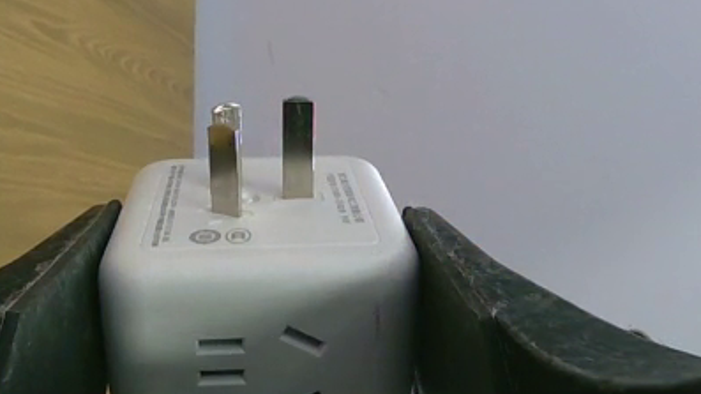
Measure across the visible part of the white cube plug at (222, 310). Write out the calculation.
Actual span ~ 5.2 cm
Edges: (103, 317), (415, 300)
Span in pixels = sqrt((415 - 103)**2 + (317 - 300)**2) = 312 px
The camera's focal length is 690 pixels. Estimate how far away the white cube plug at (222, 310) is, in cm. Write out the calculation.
Depth = focal length * actual span / span in pixels = 690 * 5.2 / 312 = 11.5 cm
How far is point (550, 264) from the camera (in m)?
0.662
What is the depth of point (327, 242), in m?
0.117
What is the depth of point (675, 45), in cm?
65.8
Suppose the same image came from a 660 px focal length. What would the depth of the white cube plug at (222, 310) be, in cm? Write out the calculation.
Depth = focal length * actual span / span in pixels = 660 * 5.2 / 312 = 11.0 cm
